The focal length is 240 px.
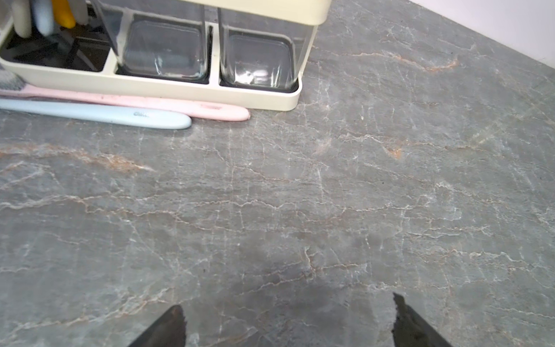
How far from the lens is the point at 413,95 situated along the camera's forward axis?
289mm

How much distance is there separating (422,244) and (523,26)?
438 mm

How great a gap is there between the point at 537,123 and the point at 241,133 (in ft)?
1.336

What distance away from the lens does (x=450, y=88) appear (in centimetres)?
31.2

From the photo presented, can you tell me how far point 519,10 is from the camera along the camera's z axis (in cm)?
37.5

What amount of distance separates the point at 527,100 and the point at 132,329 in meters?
0.527

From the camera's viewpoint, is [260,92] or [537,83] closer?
[260,92]

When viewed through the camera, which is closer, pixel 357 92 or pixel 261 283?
pixel 261 283

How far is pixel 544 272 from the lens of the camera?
0.696 ft

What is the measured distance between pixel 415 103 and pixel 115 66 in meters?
0.303

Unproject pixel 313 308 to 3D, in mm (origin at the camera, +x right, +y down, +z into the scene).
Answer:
(25, 87, 162)

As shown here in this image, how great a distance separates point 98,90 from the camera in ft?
0.648

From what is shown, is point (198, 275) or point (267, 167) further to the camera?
point (267, 167)

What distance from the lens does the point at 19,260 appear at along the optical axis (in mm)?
145

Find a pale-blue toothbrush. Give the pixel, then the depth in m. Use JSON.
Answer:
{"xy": [72, 110], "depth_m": 0.187}

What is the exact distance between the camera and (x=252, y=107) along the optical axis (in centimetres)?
22.7

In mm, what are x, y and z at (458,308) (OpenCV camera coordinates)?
(144, 100, 181)

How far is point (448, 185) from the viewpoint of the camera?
0.777 ft
